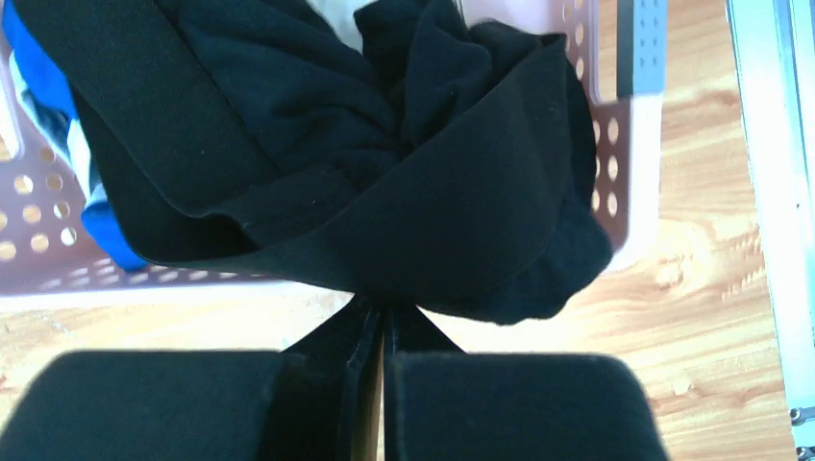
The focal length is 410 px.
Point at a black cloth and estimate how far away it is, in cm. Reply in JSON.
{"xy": [346, 125], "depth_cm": 17.5}
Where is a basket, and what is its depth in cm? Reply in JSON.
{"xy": [58, 271], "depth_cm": 20.7}
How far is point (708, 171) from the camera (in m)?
0.228
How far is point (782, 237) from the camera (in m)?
0.247
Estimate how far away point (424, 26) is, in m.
0.182
